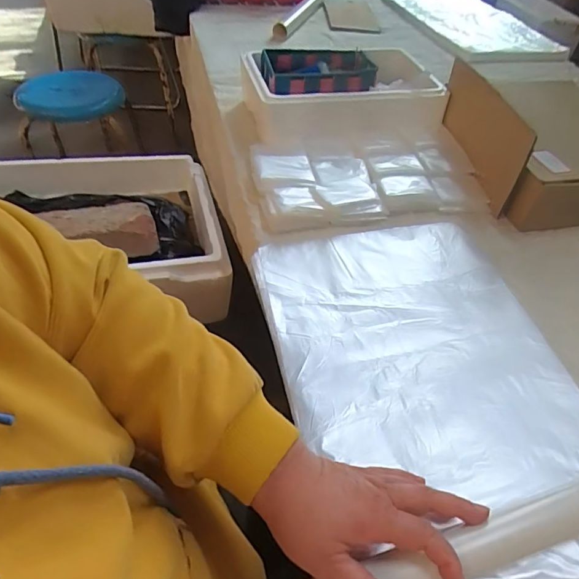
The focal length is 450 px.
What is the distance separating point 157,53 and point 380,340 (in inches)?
62.53

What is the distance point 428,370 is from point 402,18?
1.124 metres

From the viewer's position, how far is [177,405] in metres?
0.319

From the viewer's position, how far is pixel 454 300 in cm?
54.1

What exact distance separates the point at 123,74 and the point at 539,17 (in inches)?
60.77

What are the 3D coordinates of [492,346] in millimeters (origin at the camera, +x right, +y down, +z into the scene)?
(230, 66, 490)

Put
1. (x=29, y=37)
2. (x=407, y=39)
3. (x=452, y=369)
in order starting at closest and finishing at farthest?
(x=452, y=369), (x=407, y=39), (x=29, y=37)

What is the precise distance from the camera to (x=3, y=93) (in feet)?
6.571

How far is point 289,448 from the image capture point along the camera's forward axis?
1.083ft

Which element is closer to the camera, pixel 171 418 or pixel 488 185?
pixel 171 418

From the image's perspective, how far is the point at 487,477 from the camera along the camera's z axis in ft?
1.289

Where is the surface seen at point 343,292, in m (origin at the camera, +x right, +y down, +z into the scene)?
(0.068, 0.005, 0.549)

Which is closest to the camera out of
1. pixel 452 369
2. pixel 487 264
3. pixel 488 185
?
pixel 452 369

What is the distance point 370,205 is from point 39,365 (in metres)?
0.479

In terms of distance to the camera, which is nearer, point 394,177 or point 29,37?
point 394,177

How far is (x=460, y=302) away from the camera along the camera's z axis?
53.7cm

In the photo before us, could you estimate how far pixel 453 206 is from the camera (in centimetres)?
66.3

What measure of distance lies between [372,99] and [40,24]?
84.35 inches

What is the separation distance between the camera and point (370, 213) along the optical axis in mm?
637

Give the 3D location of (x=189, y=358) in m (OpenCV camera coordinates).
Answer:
(-0.073, 0.052, 0.337)

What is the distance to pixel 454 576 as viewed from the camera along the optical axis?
11.64 inches

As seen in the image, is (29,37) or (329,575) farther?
(29,37)

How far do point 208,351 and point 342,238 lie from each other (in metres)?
0.325
